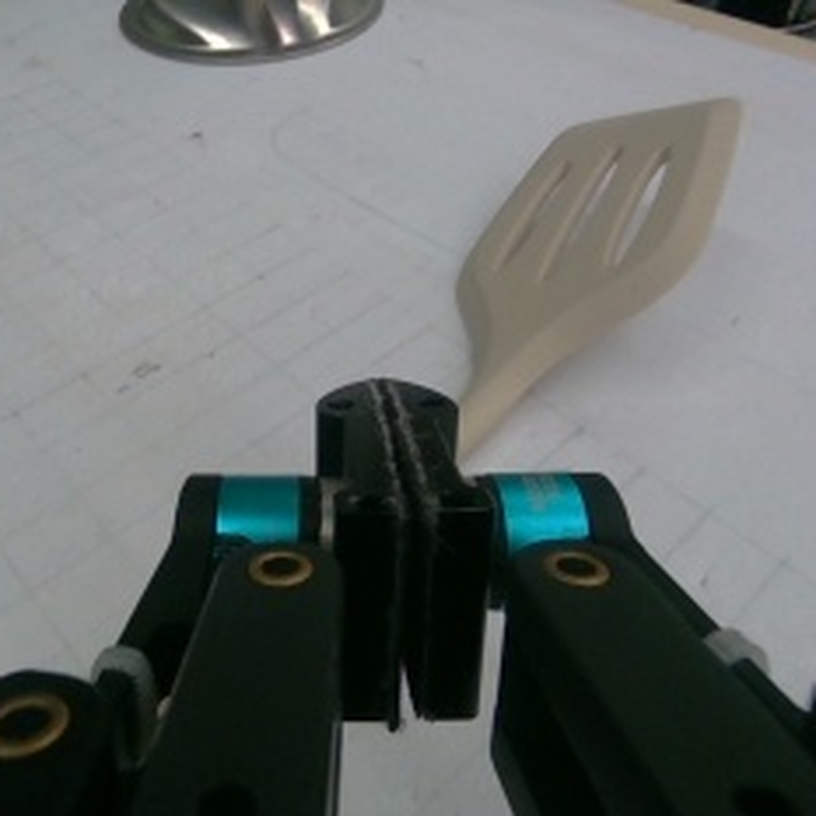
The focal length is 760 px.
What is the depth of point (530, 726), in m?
0.066
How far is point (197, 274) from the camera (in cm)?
27.0
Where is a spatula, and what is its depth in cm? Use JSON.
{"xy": [597, 232], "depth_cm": 22.4}
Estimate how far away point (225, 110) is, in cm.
35.1
